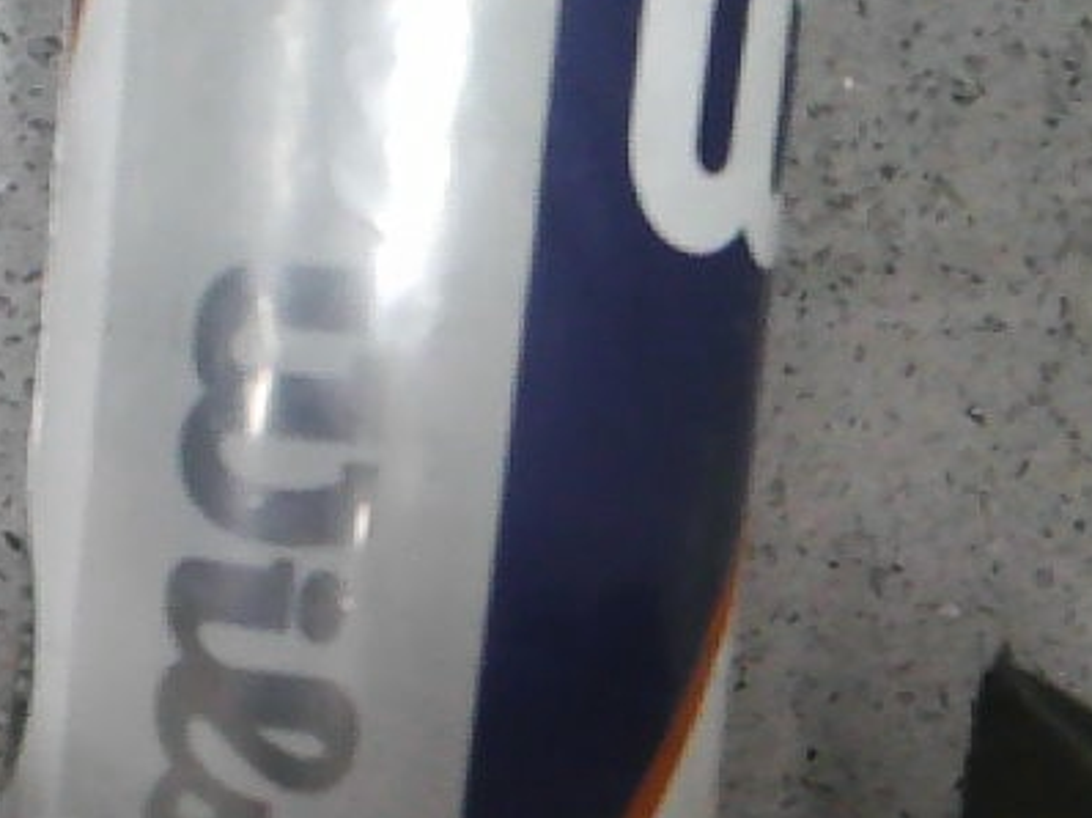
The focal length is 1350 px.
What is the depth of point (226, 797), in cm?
8.5
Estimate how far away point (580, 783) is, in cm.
8.7
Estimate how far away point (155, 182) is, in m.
0.084
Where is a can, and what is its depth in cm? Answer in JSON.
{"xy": [426, 86], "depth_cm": 8.1}
